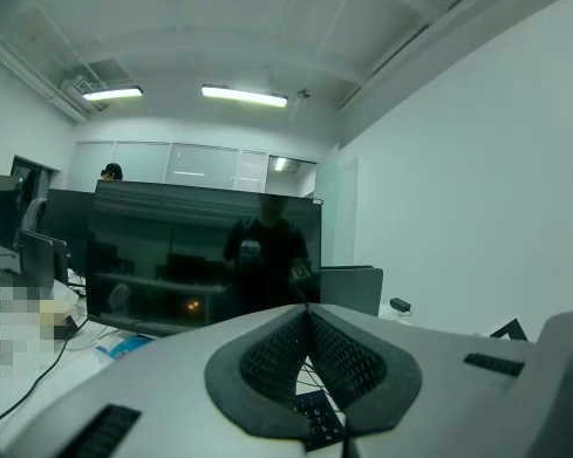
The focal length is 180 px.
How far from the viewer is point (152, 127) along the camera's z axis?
9.319 feet

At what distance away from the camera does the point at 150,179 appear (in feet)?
9.66

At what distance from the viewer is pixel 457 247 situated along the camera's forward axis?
0.99 metres

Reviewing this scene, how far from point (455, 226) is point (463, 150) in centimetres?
61.3

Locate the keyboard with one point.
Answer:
[319,415]

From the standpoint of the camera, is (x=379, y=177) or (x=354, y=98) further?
(x=354, y=98)

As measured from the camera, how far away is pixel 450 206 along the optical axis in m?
1.05

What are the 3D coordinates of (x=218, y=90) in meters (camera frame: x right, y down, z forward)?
(-1.080, -2.060, 2.192)

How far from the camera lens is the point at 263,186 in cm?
332.6

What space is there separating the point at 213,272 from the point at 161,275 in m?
0.13

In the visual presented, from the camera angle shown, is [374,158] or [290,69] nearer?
[374,158]

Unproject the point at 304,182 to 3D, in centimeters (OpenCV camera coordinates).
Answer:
(36.9, -101.2, 371.1)

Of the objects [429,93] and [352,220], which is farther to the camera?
[352,220]

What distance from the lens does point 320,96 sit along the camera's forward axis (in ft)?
11.08

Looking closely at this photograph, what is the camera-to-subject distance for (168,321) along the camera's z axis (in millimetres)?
375

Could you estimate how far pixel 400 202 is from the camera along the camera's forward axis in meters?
1.61

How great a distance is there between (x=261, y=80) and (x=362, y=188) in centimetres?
298.7

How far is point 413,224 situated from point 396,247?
0.32m
